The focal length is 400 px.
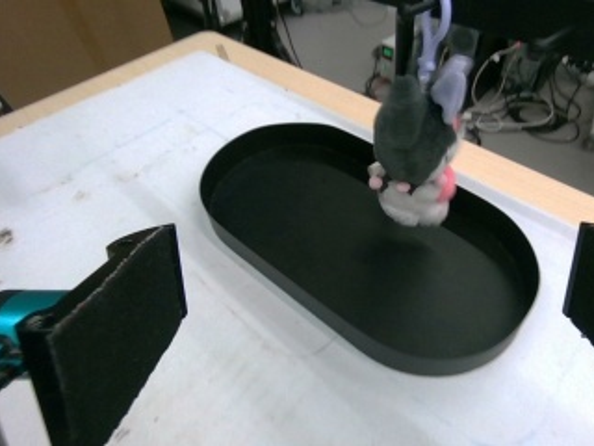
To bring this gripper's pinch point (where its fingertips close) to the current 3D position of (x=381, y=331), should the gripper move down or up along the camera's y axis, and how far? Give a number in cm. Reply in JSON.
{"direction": "down", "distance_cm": 7.0}

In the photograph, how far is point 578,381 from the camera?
0.789ft

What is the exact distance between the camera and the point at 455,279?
299mm

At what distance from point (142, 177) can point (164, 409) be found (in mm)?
240

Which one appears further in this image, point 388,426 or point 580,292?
point 388,426

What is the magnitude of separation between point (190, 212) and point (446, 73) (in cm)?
25.1

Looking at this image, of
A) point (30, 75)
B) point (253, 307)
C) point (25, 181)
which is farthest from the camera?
point (30, 75)

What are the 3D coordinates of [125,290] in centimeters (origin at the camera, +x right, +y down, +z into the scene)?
(-3.0, 1.2, 7.3)

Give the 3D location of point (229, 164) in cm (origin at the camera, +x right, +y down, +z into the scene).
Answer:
(-6.6, -5.8, 40.5)

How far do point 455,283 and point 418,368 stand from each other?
0.080m

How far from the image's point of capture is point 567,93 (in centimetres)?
154.0

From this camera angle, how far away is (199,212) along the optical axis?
0.378 metres

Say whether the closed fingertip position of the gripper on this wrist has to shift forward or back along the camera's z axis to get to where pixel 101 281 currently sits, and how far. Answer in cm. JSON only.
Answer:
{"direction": "back", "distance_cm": 4.3}

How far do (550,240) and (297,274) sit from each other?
20.8cm

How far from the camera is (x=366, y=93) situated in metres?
1.687

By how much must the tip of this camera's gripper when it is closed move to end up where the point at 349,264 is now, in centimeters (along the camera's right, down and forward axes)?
(2.5, 2.7, 20.9)

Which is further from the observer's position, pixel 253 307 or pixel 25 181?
pixel 25 181

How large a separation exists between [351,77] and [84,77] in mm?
1139

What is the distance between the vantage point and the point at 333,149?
0.407 metres

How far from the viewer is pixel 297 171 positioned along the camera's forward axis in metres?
0.400

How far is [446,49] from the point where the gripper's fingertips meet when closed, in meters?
0.175

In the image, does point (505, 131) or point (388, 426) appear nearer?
point (388, 426)

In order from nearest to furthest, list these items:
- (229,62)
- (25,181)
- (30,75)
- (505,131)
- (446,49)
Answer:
(446,49)
(25,181)
(229,62)
(505,131)
(30,75)

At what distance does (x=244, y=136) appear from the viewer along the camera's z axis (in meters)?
0.404

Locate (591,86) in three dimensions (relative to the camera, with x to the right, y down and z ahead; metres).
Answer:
(1.215, -0.565, 1.560)

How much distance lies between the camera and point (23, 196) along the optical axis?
425mm

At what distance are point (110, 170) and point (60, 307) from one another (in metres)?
0.413
